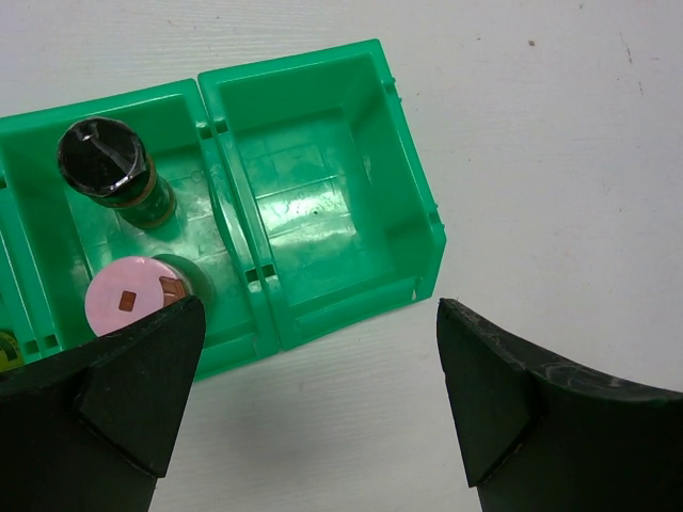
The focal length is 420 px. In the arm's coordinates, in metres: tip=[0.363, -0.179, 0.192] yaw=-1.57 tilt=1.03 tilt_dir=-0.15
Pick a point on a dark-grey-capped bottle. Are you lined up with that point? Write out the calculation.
Dark-grey-capped bottle: at (100, 158)
Going straight down, the gripper lands at: (282, 309)
Offset right in the image ≈ -0.095 m
Offset up in the image ≈ 0.073 m
Image right, in the arm's axes = (cos(yaw), sin(yaw)) = (cos(-1.57), sin(-1.57)) = (0.001, -1.000)
Image up, in the arm's axes = (-sin(yaw), cos(yaw)) = (1.000, 0.001)
Move = offset right × image right + offset up × image up = -0.095 × (0.001, -1.000) + 0.073 × (1.000, 0.001) = (0.073, 0.095) m
Goal = tip + move = (0.363, -0.179) + (0.073, 0.095) = (0.436, -0.084) m
Distance to move = √(0.073² + 0.095²) = 0.120 m
Lined up (within 0.02 m)? 0.120 ≥ 0.02, so no
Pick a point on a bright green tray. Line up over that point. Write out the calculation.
Bright green tray: at (422, 203)
Going straight down, the gripper lands at: (282, 309)
Offset right in the image ≈ 0.087 m
Offset up in the image ≈ 0.068 m
Image right, in the arm's axes = (cos(yaw), sin(yaw)) = (cos(-1.57), sin(-1.57)) = (0.001, -1.000)
Image up, in the arm's axes = (-sin(yaw), cos(yaw)) = (1.000, 0.001)
Move = offset right × image right + offset up × image up = 0.087 × (0.001, -1.000) + 0.068 × (1.000, 0.001) = (0.068, -0.087) m
Goal = tip + move = (0.363, -0.179) + (0.068, -0.087) = (0.431, -0.266) m
Distance to move = √(0.068² + (-0.087)²) = 0.110 m
Lined up to begin with (within 0.02 m)? 0.110 ≥ 0.02, so no
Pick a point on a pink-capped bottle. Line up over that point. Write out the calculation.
Pink-capped bottle: at (133, 299)
Going straight down, the gripper lands at: (282, 309)
Offset right in the image ≈ -0.076 m
Offset up in the image ≈ 0.004 m
Image right, in the arm's axes = (cos(yaw), sin(yaw)) = (cos(-1.57), sin(-1.57)) = (0.001, -1.000)
Image up, in the arm's axes = (-sin(yaw), cos(yaw)) = (1.000, 0.001)
Move = offset right × image right + offset up × image up = -0.076 × (0.001, -1.000) + 0.004 × (1.000, 0.001) = (0.004, 0.076) m
Goal = tip + move = (0.363, -0.179) + (0.004, 0.076) = (0.367, -0.103) m
Distance to move = √(0.004² + 0.076²) = 0.076 m
Lined up to begin with (within 0.02 m)? 0.076 ≥ 0.02, so no
